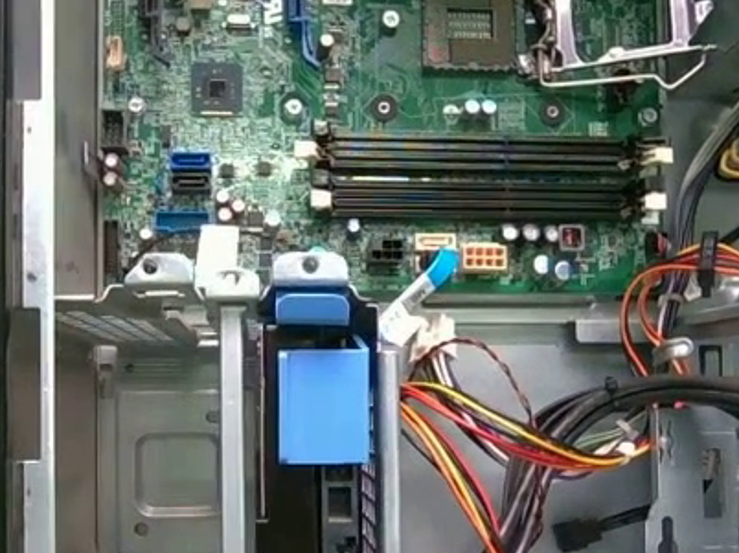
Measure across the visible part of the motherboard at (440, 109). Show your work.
Actual size ≈ 24.6 cm
Edge pixels: (103, 109), (659, 109)
Size in the image = 659 - 103 = 556 px
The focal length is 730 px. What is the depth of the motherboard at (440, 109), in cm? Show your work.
Distance = focal length × actual size / size in the image = 730 × 24.6 / 556 = 32.3 cm
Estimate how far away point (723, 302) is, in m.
0.285
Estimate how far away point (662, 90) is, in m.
0.329
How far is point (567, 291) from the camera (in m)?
0.324
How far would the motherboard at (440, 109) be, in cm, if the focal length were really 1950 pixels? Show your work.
Distance = focal length × actual size / size in the image = 1950 × 24.6 / 556 = 86.3 cm
